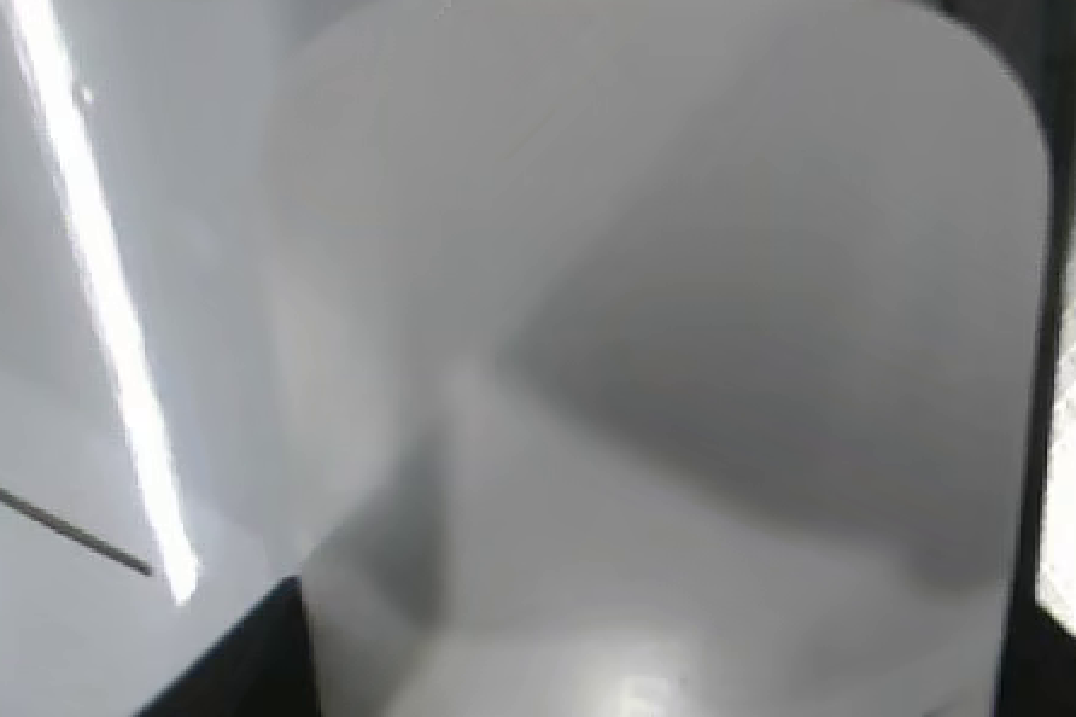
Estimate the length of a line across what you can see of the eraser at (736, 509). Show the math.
Physical size ≈ 5.8 cm
Edge pixels: (324, 509), (1016, 509)
Apparent size = 1016 - 324 = 692 px
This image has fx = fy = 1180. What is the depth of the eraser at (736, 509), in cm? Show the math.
Distance = focal length · physical size / apparent size = 1180 · 5.8 / 692 = 9.9 cm
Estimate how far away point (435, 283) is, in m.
0.09
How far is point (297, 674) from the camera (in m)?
0.10
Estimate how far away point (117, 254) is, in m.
0.13
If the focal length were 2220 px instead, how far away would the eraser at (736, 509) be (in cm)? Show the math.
Distance = focal length · physical size / apparent size = 2220 · 5.8 / 692 = 18.6 cm
